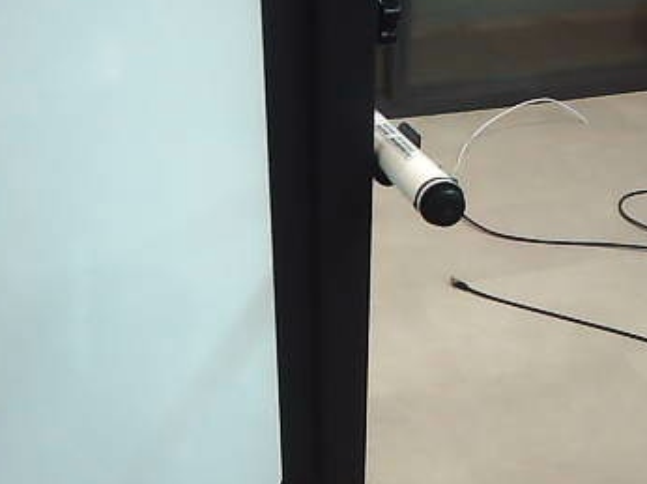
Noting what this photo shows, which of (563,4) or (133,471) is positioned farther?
(563,4)

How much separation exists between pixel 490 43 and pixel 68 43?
239.6 cm

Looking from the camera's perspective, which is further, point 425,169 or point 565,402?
point 565,402

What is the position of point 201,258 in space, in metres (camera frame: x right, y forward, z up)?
(-0.047, 0.325, -0.006)

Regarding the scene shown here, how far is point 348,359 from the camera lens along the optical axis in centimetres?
35.0

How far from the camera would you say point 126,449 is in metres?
0.36

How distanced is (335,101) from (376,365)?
1.29 meters

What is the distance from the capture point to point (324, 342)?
344 millimetres

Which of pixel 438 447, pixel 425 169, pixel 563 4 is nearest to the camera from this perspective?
pixel 425 169

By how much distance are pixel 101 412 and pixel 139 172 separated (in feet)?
0.35

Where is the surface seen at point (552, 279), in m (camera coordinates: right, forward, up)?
(0.488, 1.796, -0.080)

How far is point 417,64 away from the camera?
2522 millimetres

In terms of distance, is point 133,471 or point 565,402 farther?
point 565,402

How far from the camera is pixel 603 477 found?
4.240 feet

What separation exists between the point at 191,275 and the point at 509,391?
1.23 meters

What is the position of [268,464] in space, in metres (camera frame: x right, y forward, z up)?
(-0.025, 0.384, -0.101)

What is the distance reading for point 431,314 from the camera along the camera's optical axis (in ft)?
5.52

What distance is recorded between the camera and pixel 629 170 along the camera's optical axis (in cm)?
225.5

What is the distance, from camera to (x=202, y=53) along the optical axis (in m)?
0.29

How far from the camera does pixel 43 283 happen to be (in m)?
0.31

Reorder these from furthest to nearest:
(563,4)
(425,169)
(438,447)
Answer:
(563,4)
(438,447)
(425,169)

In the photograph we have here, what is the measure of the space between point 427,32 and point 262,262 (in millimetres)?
2255

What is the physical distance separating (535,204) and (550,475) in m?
0.93
